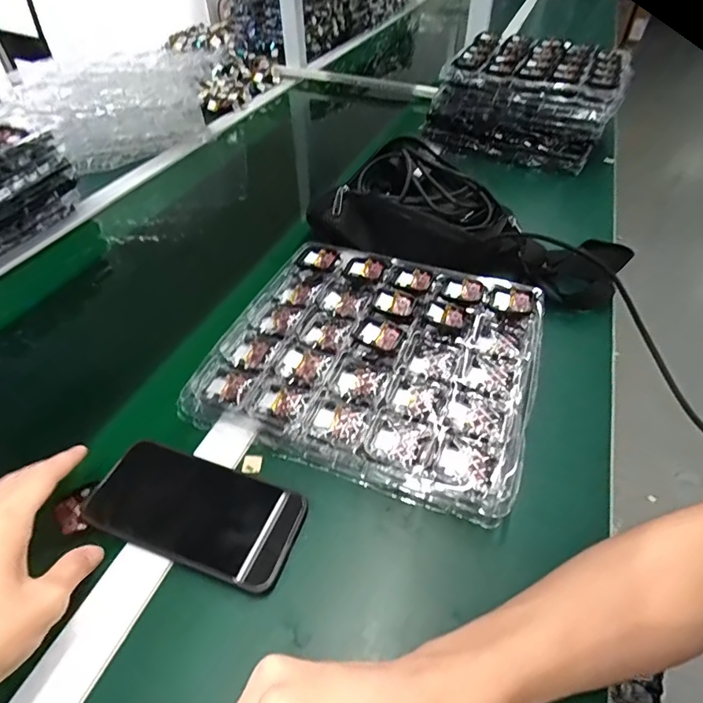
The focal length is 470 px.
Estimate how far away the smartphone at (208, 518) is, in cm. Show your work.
Edge pixels: (105, 475), (290, 549)
True span across the view ≈ 15.4 cm
Span in pixels = √((290 − 105)² + (549 − 475)²) = 199 px
Distance from the camera = focal length × true span / span in pixels = 470 × 15.4 / 199 = 36.4 cm
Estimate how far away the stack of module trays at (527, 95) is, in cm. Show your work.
Edge pixels: (438, 80), (616, 111)
True span across the view ≈ 34.2 cm
Span in pixels = √((616 − 438)² + (111 − 80)²) = 181 px
Distance from the camera = focal length × true span / span in pixels = 470 × 34.2 / 181 = 88.8 cm
